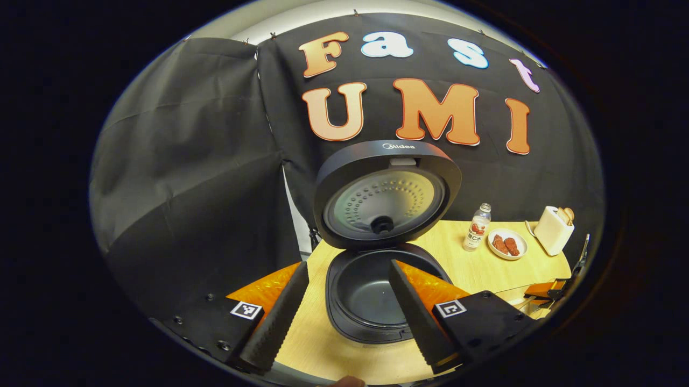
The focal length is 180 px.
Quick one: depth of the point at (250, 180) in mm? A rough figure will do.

779mm

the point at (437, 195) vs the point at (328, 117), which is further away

The point at (328, 117)

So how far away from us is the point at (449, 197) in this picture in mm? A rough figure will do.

242mm

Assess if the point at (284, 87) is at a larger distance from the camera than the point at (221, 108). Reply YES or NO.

YES

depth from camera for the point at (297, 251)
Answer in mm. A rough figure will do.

1341mm

